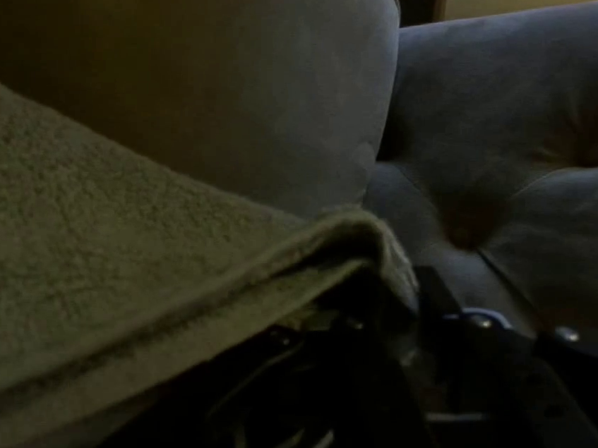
(1) Point (200, 347) is how far from the camera?
Solution: The distance between the lens and point (200, 347) is 11.6 centimeters.
(2) how far away is point (200, 347) from point (147, 135)
Solution: Between point (147, 135) and point (200, 347), the distance is 15.4 centimeters.
(3) how far away is point (343, 269) from point (113, 415)
Solution: Point (113, 415) and point (343, 269) sit about 6.5 centimeters from each other.
(4) Camera-to-point (517, 125) range?
Solution: In camera coordinates, point (517, 125) has a depth of 46.4 centimeters.
(5) What is the depth value of point (343, 269)?
Solution: As far as I can tell, point (343, 269) is 13.6 centimeters from the camera.
(6) Is it more than 20 centimeters from the camera to point (113, 415)? Answer yes or no.
Solution: no
(7) From where this photo was taken, how far away is point (157, 137)?
Solution: The estimated depth of point (157, 137) from the camera is 24.9 centimeters.
